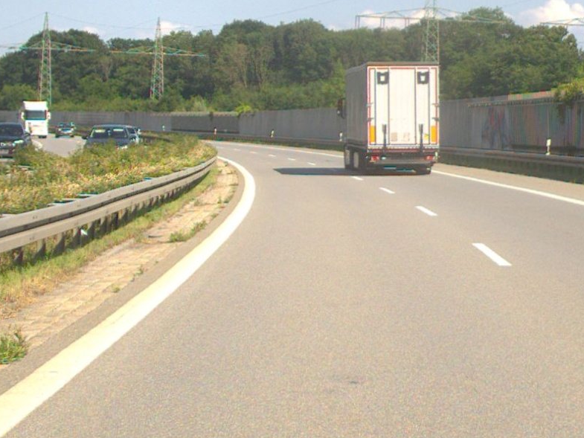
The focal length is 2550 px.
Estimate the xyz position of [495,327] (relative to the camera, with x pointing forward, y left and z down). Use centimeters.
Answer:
(1959, -156, 83)

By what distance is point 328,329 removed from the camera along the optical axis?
1928 centimetres

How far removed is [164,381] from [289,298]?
759 cm

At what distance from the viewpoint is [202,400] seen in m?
14.5

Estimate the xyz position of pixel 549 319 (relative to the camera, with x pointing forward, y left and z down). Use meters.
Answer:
(20.41, -2.07, 0.80)

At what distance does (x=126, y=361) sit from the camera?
16905 millimetres

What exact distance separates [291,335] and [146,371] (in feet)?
9.36

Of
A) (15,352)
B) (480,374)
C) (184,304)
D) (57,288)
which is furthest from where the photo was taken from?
(57,288)

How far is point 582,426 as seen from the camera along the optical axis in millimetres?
13109

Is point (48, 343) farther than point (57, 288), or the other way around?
point (57, 288)

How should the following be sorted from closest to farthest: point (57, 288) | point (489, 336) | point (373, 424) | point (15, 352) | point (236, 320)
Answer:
point (373, 424) → point (15, 352) → point (489, 336) → point (236, 320) → point (57, 288)

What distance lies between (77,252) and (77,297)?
476 cm

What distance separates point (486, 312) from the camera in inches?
831

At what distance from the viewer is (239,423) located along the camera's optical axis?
43.8 ft

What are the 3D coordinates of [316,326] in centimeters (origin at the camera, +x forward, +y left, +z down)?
(1976, -19, 82)

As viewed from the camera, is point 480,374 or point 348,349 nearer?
point 480,374

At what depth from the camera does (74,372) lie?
16.2 m

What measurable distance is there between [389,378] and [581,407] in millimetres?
1967

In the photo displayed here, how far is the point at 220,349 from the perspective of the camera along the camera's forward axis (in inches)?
694

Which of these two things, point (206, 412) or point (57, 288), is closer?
point (206, 412)

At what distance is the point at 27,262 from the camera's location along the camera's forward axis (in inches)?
962

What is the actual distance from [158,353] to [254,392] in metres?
2.56

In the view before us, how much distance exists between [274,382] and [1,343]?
3963 mm
